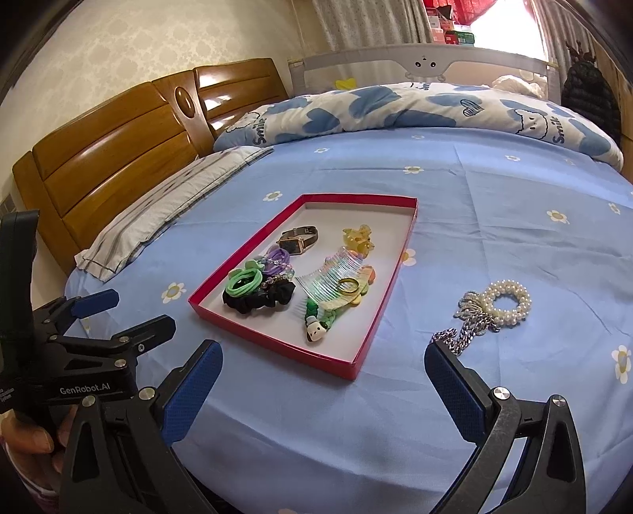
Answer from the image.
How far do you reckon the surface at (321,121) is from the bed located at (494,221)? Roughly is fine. ~80 centimeters.
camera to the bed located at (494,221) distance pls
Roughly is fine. ~31 centimeters.
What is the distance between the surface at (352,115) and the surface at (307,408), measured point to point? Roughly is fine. ~98 centimeters.
